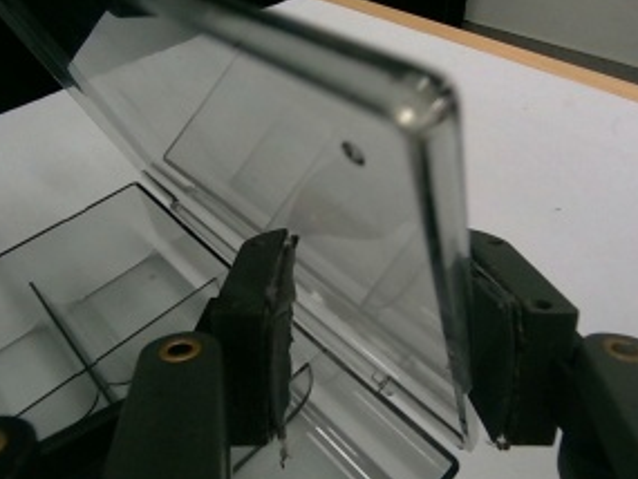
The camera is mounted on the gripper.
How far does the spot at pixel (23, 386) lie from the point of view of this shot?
8.1 inches.
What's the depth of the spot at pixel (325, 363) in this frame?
7.9 inches.
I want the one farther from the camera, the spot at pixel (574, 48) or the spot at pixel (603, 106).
The spot at pixel (574, 48).
